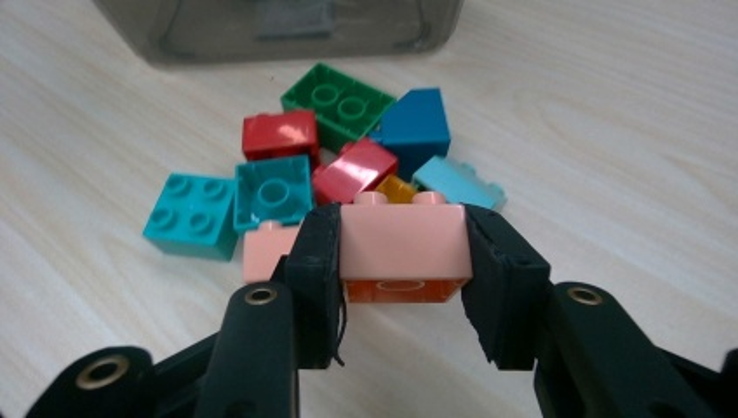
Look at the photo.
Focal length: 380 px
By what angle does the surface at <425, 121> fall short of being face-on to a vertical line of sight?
0°

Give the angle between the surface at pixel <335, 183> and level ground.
4°

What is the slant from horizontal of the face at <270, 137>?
2°

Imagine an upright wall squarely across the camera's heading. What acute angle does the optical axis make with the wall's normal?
60°

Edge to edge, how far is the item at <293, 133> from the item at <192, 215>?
0.5 inches

